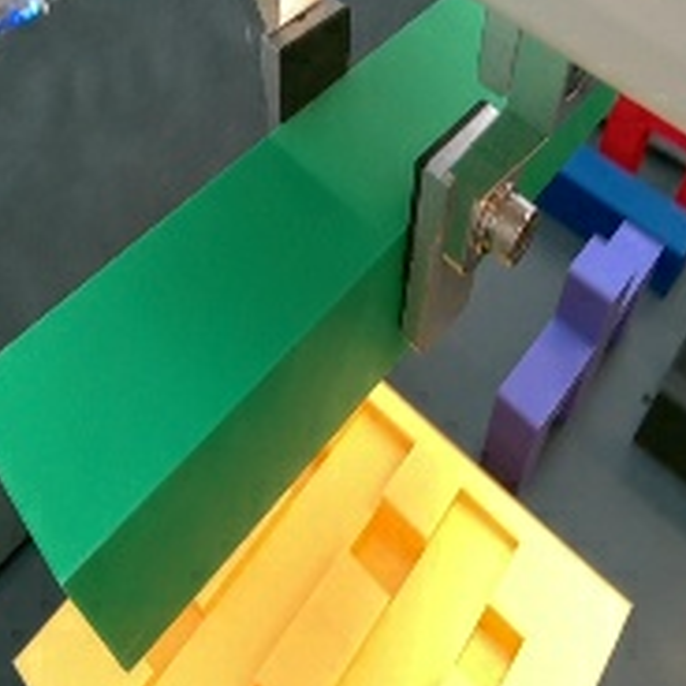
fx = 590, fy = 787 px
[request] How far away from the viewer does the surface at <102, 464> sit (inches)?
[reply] around 3.6 inches
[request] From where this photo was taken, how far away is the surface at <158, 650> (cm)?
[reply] around 31.6 centimetres
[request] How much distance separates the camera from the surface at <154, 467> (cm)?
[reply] around 9.2 centimetres
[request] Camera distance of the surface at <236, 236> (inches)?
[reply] around 4.6 inches
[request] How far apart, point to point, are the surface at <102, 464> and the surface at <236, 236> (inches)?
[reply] around 1.7 inches
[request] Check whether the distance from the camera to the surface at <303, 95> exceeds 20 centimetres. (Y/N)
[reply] N
